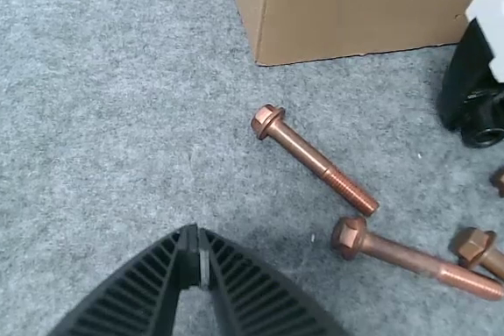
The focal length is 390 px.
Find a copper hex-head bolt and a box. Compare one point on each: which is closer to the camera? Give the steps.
Copper hex-head bolt: pixel (473, 245), depth ≈ 17.4 cm
Box: pixel (308, 8), depth ≈ 20.6 cm
Depths: 17.4 < 20.6
Closer to the camera: copper hex-head bolt
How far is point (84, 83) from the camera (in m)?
0.23
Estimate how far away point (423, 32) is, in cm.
23.7
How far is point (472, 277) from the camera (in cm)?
17.2
